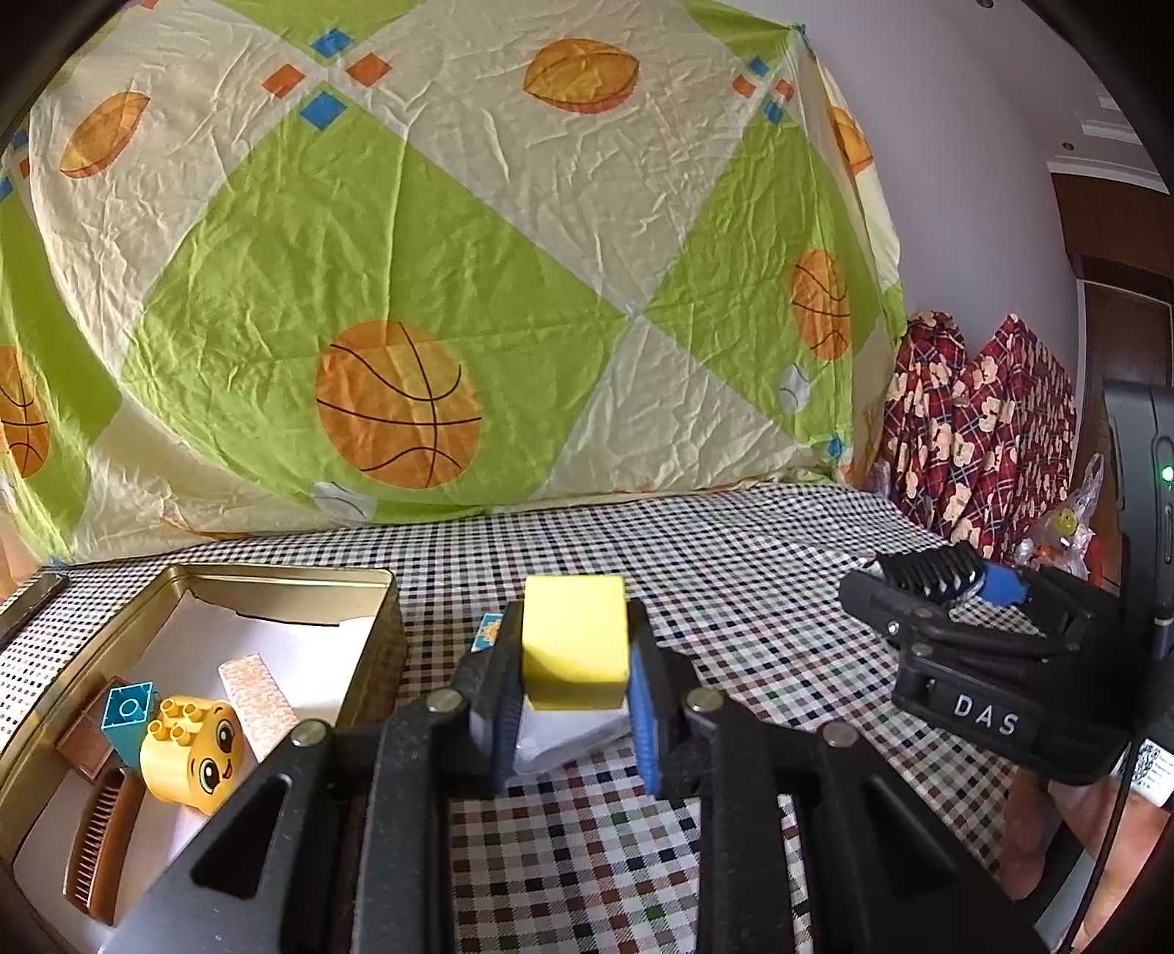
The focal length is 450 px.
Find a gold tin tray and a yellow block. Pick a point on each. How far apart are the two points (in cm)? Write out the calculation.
Gold tin tray: pixel (283, 594), depth ≈ 25.8 cm
Yellow block: pixel (572, 617), depth ≈ 10.4 cm
Difference in the image plane ≈ 20.3 cm
Depth difference = 25.8 - 10.4 = 15.4 cm
Distance = √(difference in the image plane² + depth difference²) = √(20.3² + 15.4²) = 25.5 cm
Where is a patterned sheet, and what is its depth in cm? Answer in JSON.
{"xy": [572, 862], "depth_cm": 13.6}
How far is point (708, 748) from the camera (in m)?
0.07
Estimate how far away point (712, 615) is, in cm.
30.6
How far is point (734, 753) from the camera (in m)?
0.06
